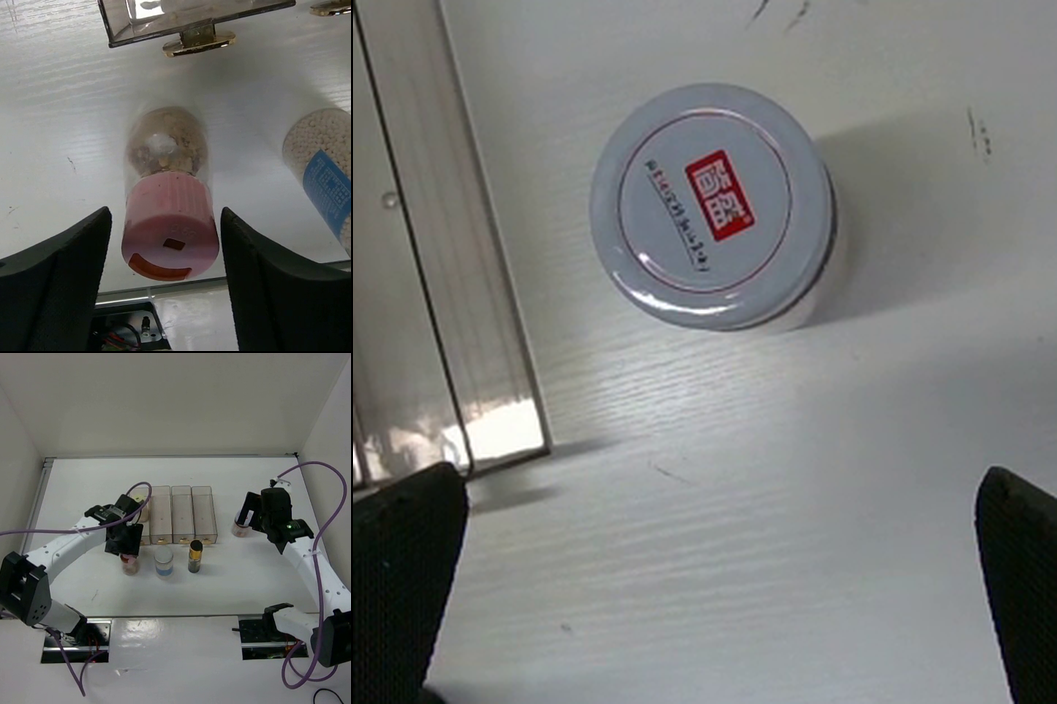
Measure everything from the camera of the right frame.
| which nearer the spot at (766, 129) or the spot at (453, 399) | The spot at (766, 129). |
| 3D distance between the spot at (914, 32) and the purplish lid at (712, 206) | 12.9 cm. |
| the spot at (376, 476) vs the purplish lid at (712, 206) depth delta | 13.1 cm. |
| the spot at (453, 399) distance from the spot at (1049, 3) | 25.6 cm. |
| 3D distance between the spot at (850, 317) and the spot at (766, 129) | 10.5 cm. |
| the spot at (939, 601) to the spot at (376, 476) straight line | 21.9 cm. |
| the spot at (1049, 3) depth (from camera) | 28.8 cm. |
